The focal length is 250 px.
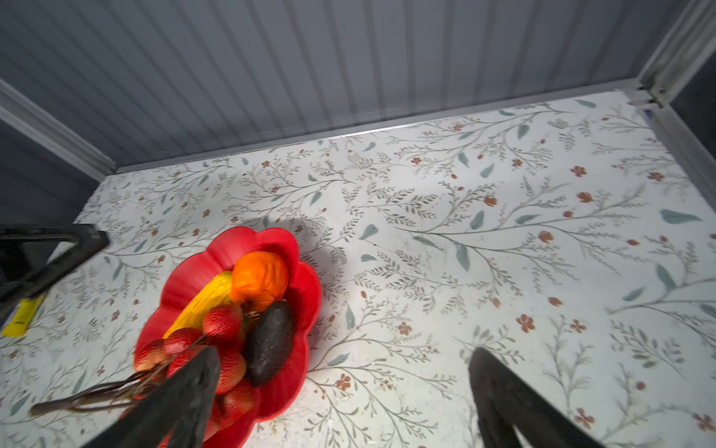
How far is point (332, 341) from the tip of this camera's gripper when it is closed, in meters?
0.238

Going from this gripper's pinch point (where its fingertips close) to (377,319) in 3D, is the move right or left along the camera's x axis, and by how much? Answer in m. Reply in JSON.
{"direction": "right", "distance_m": 0.040}

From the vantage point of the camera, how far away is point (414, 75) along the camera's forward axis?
436 millimetres

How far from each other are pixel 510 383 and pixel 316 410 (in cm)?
27.0

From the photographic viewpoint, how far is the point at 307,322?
11.47 inches

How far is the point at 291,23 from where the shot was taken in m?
0.387

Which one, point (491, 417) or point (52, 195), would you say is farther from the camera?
point (52, 195)

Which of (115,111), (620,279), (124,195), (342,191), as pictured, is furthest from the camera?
(124,195)

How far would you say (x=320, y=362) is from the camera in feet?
1.000

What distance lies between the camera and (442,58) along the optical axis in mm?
409

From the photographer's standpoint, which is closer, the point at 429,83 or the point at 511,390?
the point at 511,390

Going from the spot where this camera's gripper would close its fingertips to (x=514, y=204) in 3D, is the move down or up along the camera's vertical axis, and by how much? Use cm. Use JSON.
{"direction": "up", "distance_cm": 6.8}

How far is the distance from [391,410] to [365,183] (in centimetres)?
29.1

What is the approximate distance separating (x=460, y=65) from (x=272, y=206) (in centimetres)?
38.9

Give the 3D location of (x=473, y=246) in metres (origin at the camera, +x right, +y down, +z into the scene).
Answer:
(0.164, 0.034, 0.324)

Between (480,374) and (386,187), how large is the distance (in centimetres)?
33.1

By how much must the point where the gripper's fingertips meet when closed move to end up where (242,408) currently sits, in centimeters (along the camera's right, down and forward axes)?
(-10.1, 12.5, 15.3)

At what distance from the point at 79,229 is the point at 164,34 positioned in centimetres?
38.1

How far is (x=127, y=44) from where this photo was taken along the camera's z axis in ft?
1.427

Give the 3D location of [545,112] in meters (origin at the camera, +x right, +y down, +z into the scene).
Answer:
(0.313, -0.156, 0.393)

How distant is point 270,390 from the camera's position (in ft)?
0.936

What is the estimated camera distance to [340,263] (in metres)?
0.362

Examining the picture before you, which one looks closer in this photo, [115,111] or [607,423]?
[607,423]

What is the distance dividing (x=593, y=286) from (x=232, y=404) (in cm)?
38.8

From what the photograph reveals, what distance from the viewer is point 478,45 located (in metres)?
0.388

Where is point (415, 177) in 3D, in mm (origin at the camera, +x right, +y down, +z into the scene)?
(111, -61, 401)

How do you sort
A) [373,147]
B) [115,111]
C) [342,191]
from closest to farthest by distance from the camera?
[342,191], [373,147], [115,111]
